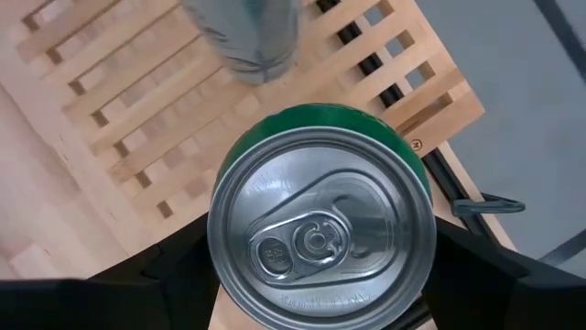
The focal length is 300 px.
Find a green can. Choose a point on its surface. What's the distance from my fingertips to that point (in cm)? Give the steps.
Where the fingertips would meet: at (320, 218), depth ≈ 10.9 cm
Green can: at (320, 215), depth ≈ 8.1 cm
Ahead = object depth − fingertip depth = 8.1 − 10.9 = -2.8 cm
Right of the fingertips ≈ -0.2 cm
Down from the fingertips ≈ -0.6 cm
Total distance = √(ahead² + right² + down²) = √((-2.8)² + (-0.2)² + (-0.6)²) = 2.9 cm
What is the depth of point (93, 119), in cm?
21.5
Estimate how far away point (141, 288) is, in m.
0.054
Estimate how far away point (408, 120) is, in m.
0.219
